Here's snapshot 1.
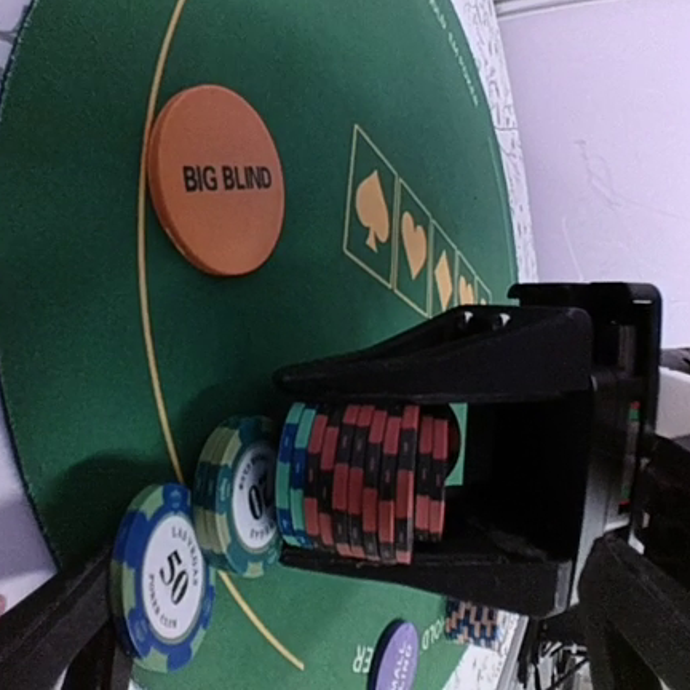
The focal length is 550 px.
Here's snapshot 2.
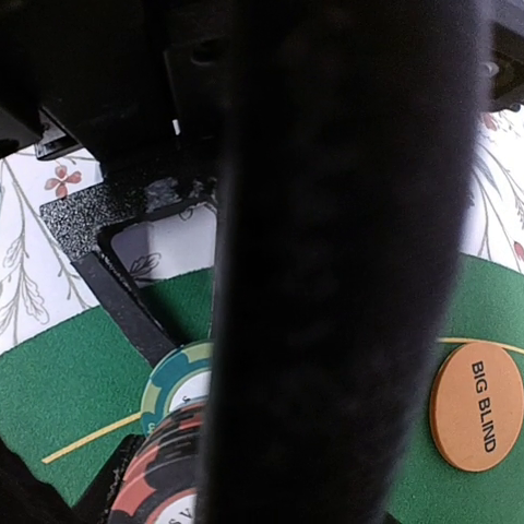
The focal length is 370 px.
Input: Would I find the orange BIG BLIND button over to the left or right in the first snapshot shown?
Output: left
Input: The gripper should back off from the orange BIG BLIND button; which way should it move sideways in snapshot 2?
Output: left
